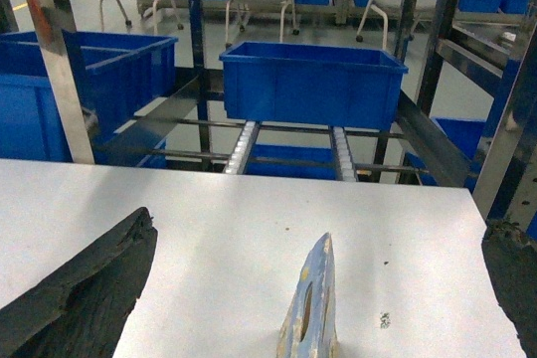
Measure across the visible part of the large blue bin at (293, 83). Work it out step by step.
Actual size ≈ 43.8 cm
Edges: (224, 78), (399, 91)
Size in pixels = √((399 − 224)² + (91 − 78)²) = 175 px
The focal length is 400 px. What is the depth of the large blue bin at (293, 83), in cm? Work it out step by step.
Depth = focal length × actual size / size in pixels = 400 × 43.8 / 175 = 100.1 cm
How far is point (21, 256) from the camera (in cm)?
48.1
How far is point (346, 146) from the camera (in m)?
0.911
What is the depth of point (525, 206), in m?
0.664
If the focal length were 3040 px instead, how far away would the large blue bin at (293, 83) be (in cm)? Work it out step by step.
Depth = focal length × actual size / size in pixels = 3040 × 43.8 / 175 = 760.9 cm
